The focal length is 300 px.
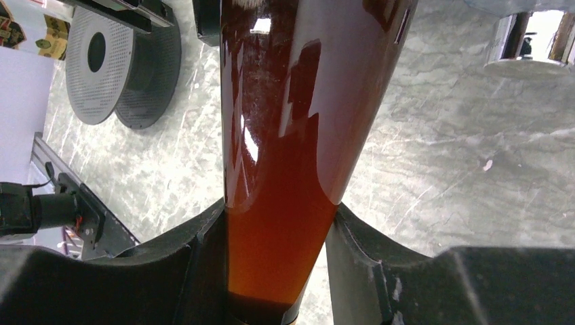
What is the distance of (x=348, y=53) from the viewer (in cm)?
8.0

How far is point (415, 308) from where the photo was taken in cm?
4.3

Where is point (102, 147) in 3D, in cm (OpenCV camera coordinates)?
(-34.0, -2.4, 52.2)

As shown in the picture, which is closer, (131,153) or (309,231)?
(309,231)

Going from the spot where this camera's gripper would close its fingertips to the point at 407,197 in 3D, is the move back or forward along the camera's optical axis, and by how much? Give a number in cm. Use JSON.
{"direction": "forward", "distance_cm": 8.5}

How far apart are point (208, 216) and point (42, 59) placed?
0.805 meters

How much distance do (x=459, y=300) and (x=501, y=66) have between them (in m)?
0.144

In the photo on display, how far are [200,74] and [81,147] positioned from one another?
36.3 cm

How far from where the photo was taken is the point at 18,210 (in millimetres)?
467

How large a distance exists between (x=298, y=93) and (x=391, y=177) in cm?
17.9

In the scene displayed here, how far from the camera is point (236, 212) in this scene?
4.20 inches

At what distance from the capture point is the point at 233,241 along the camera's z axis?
11.2 centimetres

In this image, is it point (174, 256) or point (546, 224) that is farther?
point (546, 224)

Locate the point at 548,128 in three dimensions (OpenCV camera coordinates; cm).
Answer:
(16.4, -2.1, 18.7)

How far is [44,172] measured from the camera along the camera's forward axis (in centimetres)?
66.4

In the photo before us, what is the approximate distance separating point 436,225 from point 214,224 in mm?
185

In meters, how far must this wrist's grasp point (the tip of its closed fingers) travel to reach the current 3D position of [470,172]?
0.147

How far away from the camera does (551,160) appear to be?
0.185 metres

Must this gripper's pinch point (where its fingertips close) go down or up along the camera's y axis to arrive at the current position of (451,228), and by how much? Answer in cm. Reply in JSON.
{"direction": "down", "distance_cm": 3.1}

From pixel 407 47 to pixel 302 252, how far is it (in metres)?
0.198

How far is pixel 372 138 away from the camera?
251 mm

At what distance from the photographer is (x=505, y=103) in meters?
0.199

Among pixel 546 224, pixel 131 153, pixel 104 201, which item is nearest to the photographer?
pixel 546 224

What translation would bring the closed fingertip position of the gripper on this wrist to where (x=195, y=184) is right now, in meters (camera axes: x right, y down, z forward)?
(-0.119, 0.011, 0.229)

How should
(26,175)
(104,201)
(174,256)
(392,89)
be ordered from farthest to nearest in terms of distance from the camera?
(26,175) → (104,201) → (392,89) → (174,256)

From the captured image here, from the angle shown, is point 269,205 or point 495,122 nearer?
point 269,205

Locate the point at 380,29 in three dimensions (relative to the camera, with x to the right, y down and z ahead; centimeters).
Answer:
(2.4, -3.6, 8.0)
